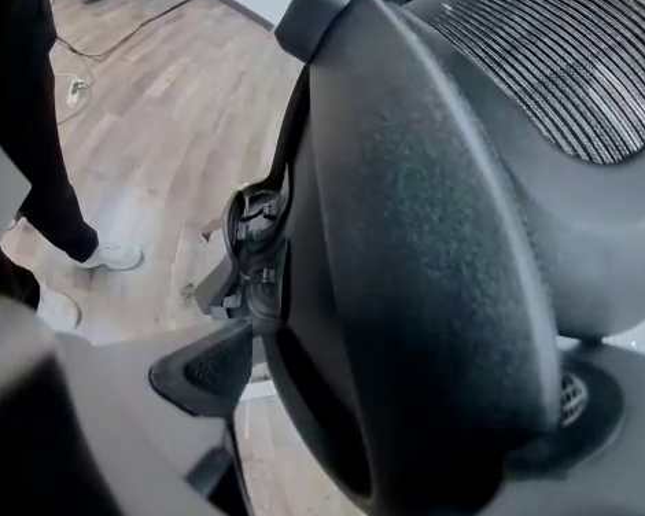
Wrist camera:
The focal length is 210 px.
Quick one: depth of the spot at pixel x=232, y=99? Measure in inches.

41.3 inches

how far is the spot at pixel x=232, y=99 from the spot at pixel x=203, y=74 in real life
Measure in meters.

0.265 meters

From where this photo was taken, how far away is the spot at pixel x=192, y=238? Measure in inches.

33.9 inches

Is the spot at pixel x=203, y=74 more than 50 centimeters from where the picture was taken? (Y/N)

Y

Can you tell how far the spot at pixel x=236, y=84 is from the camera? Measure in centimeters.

107.5 centimeters

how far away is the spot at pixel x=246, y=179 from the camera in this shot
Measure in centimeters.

104.7 centimeters

